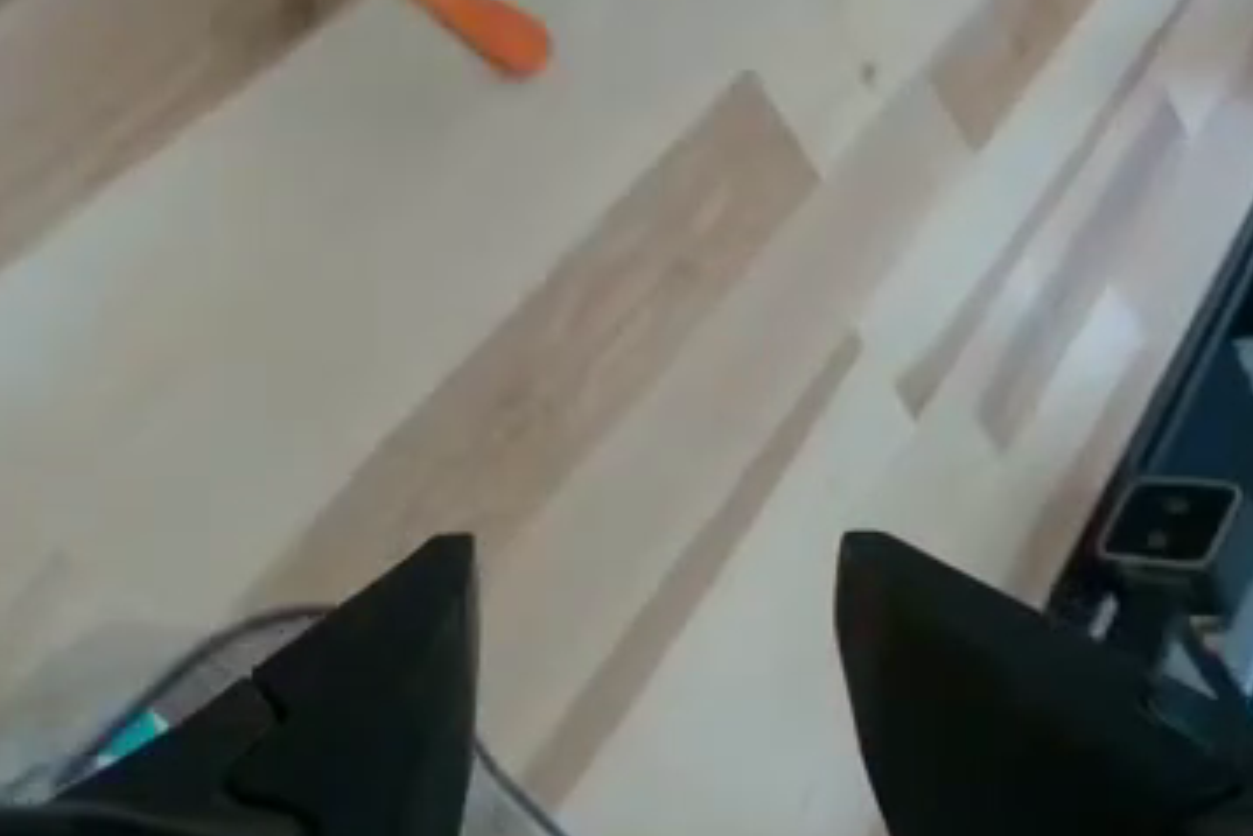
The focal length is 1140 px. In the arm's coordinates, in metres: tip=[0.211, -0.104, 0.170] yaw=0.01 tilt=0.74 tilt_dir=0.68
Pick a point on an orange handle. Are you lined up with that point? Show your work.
Orange handle: pixel (495, 26)
Where the gripper would land if it went straight down: (145, 528)
Error right in the image ≈ 0.091 m
Error up in the image ≈ 0.137 m
Image right, in the arm's axes = (cos(yaw), sin(yaw)) = (cos(0.01), sin(0.01)) = (1.000, 0.010)
Image up, in the arm's axes = (-sin(yaw), cos(yaw)) = (-0.010, 1.000)
Move = error right × image right + error up × image up = 0.091 × (1.000, 0.010) + 0.137 × (-0.010, 1.000) = (0.090, 0.138) m
New position = tip + move = (0.211, -0.104) + (0.090, 0.138) = (0.301, 0.034) m
Distance to move = √(0.090² + 0.138²) = 0.165 m
Lined up (within 0.02 m)? 0.165 ≥ 0.02, so no
